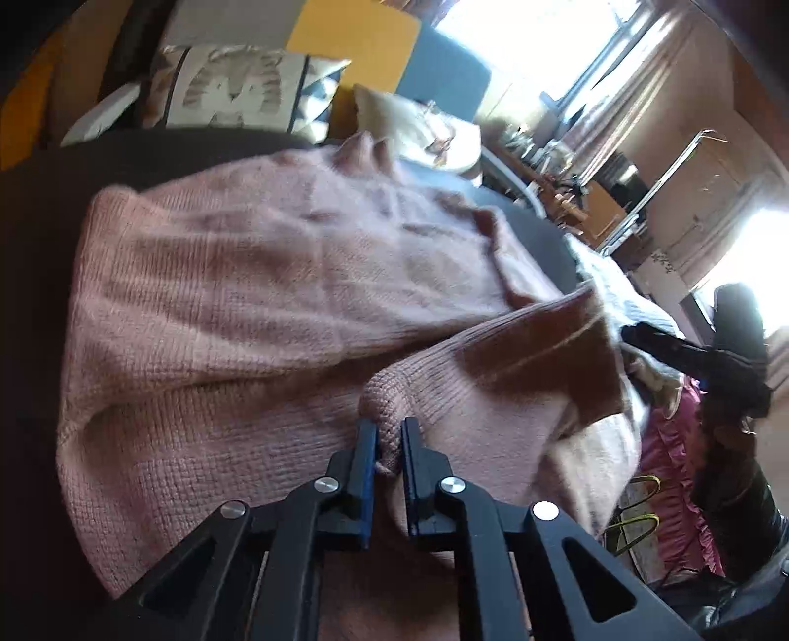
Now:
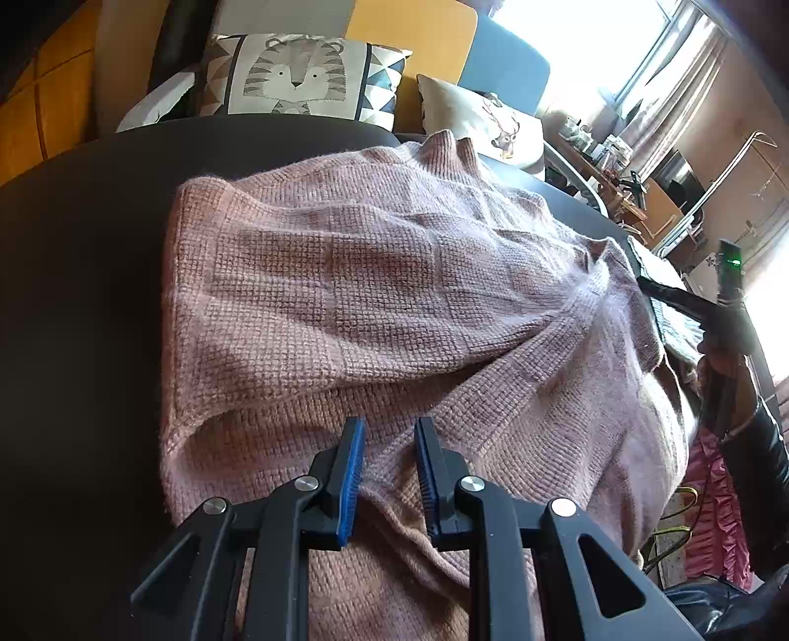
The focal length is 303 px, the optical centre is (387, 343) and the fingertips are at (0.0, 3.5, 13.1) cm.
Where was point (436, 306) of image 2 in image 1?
[318, 300]
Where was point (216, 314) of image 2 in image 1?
[105, 315]
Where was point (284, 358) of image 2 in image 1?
[153, 354]
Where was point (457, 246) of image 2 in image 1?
[348, 241]
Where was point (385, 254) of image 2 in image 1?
[267, 252]
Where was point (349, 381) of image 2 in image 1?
[212, 375]
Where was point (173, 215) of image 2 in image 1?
[84, 224]
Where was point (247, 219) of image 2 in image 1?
[146, 226]
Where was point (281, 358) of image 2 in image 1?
[150, 354]
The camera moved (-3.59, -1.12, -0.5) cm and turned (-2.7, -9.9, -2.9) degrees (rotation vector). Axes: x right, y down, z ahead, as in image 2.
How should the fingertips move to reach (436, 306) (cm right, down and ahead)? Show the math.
Same point in image 1: (318, 300)
Lens distortion: small
With the camera's turn undone = (318, 300) rotated by (2.7, 9.9, 2.9) degrees = (374, 284)
Parallax in x = 374 - 436 = -62 px
Pixels from centre = 374 - 387 = -13 px
Depth = (focal length * move right - pixels from centre * move ahead) / parallax = (303 * (-3.59) - (-13) * (-0.5)) / (-62) = (-1087.77 - 6.5) / (-62) = -1094.27 / (-62) = 17.6 cm
Right of the camera = (x - centre x) * depth / focal length = (436 - 387) * 17.6 / 303 = 2.8 cm
Down from the camera = (y - centre y) * depth / focal length = (306 - 343) * 17.6 / 303 = -2.1 cm
Offset = (right, down, depth) - fingertips = (2.8, -2.1, 17.6) - (0.0, 3.5, 13.1) = (2.8, -5.6, 4.5) cm
Is that point where the fingertips would close? no
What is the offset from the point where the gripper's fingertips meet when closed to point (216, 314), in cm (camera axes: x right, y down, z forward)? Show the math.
Same point in image 1: (105, 315)
Lens distortion: too large to triangulate
Depth ≈ 11.9 cm
Right of the camera ≈ -7.6 cm
Down from the camera ≈ -1.3 cm
Offset = (right, down, depth) - fingertips = (-7.6, -1.3, 11.9) - (0.0, 3.5, 13.1) = (-7.6, -4.8, -1.2) cm
Is that point where the fingertips would close? no
